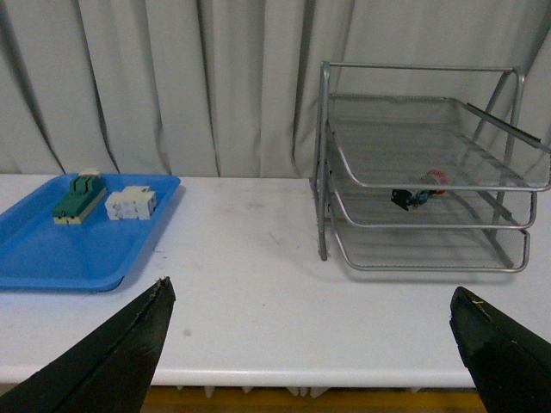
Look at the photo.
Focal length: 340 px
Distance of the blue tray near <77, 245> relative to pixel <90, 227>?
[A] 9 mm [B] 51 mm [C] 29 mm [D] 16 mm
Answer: [B] 51 mm
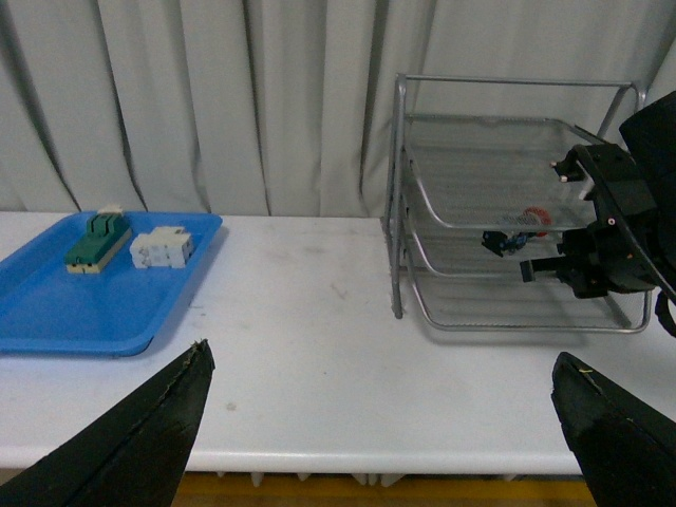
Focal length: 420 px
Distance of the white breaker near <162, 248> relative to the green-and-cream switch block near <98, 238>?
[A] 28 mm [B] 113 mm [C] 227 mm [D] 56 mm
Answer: [B] 113 mm
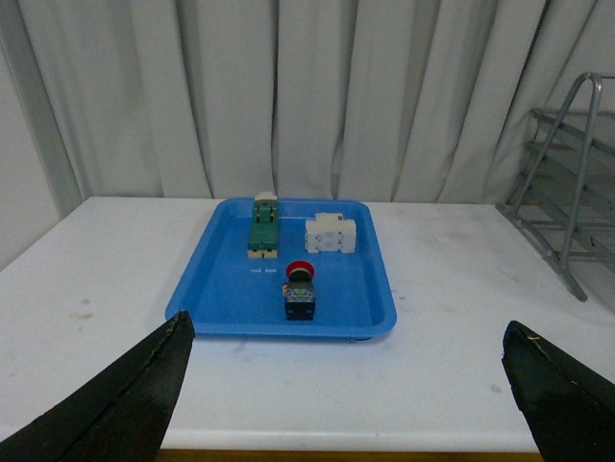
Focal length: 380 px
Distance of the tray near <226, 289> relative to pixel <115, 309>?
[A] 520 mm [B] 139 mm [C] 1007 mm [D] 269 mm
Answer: [B] 139 mm
